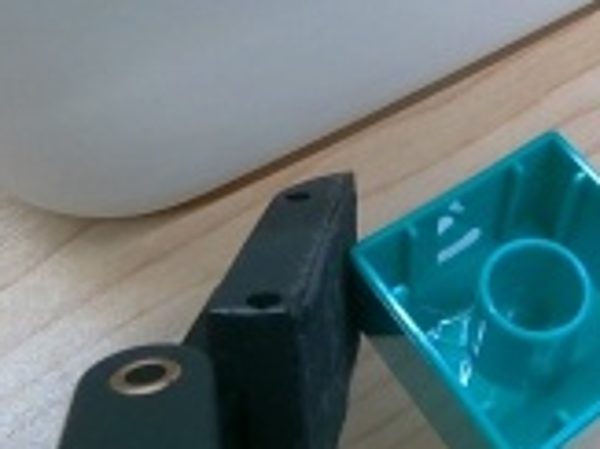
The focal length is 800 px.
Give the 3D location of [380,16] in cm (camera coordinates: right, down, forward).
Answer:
(1.4, -3.6, 13.6)

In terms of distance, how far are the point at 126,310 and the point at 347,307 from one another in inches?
2.98

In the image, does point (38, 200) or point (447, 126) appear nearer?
point (38, 200)

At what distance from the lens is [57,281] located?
0.537 ft

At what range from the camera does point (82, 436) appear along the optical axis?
2.57 inches

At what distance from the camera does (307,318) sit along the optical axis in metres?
0.076

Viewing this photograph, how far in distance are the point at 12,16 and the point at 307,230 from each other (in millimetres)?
46

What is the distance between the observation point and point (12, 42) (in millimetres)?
107

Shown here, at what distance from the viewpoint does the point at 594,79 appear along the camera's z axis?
6.94 inches

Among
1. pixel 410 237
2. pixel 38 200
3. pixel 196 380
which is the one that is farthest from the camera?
pixel 38 200

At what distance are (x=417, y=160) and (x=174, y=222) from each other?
0.169 feet

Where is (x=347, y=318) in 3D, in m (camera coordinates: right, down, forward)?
(0.006, 0.011, 0.095)

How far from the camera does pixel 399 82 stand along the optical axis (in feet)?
0.515

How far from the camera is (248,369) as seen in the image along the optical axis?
0.248 ft

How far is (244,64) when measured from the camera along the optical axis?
0.128m

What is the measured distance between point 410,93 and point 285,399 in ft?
0.336

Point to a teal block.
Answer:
(539, 310)
